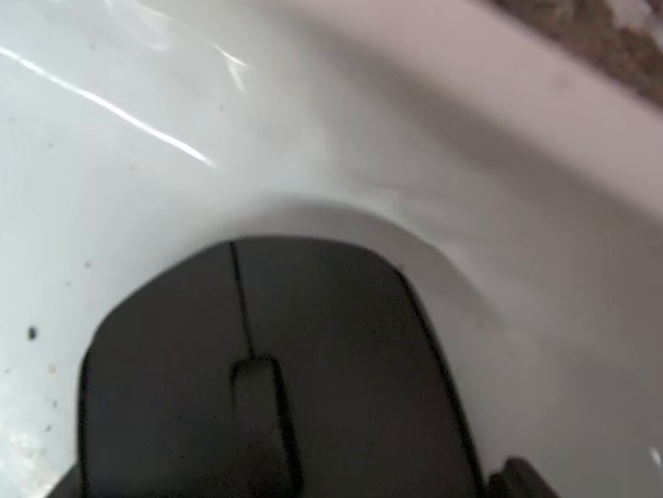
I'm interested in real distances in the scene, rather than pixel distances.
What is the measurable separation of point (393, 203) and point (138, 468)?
0.057 meters

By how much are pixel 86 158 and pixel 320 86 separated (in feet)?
0.137

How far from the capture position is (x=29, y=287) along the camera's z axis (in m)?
0.093

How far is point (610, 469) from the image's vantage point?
118 millimetres

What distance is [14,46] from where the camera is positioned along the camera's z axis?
0.086 metres

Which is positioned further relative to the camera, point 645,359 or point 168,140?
point 645,359

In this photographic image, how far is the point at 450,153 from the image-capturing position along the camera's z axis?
0.339 feet

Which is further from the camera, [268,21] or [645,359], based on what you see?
[645,359]

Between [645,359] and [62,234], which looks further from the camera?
[645,359]

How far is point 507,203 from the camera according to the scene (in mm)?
107

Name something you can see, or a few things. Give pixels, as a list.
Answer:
- black mouse (281, 436)

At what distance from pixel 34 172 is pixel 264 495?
2.35 inches

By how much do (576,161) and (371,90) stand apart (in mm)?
41

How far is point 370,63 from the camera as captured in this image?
3.88 inches

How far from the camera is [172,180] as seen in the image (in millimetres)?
94

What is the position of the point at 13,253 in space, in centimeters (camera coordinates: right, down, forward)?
(-5.4, 0.0, 9.2)

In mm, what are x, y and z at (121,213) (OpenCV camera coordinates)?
(-36, -6, 94)

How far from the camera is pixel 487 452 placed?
0.113 m
